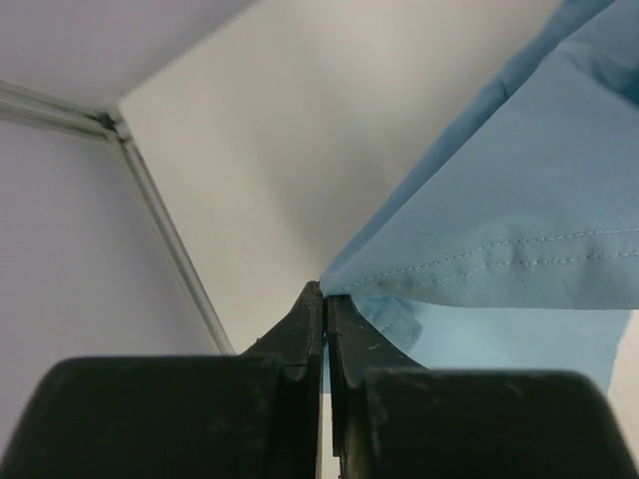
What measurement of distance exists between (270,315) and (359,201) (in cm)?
18.4

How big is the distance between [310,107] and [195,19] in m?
0.178

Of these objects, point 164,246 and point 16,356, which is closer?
point 16,356

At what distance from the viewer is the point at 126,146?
0.559 meters

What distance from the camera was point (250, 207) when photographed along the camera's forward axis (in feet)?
1.625

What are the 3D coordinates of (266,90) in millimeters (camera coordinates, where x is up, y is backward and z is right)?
(186, -482, -73)

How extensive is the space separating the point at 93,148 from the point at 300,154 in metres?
0.306

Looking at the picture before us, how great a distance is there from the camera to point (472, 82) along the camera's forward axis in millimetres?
422

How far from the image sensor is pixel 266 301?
497 millimetres

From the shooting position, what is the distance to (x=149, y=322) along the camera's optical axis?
0.485m

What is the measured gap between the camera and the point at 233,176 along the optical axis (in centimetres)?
49.9

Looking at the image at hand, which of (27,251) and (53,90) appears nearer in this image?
(27,251)

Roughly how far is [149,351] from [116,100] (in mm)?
348

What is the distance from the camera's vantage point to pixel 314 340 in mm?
88

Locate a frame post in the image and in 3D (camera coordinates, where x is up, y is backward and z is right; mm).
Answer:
[165,225], at (21, -546, -224)

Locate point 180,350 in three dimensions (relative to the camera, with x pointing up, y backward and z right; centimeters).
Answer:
(-14.5, -50.8, -18.9)

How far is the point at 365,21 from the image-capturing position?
44.7 centimetres

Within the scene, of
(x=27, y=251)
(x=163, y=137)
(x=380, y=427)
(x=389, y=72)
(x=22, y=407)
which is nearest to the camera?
(x=380, y=427)
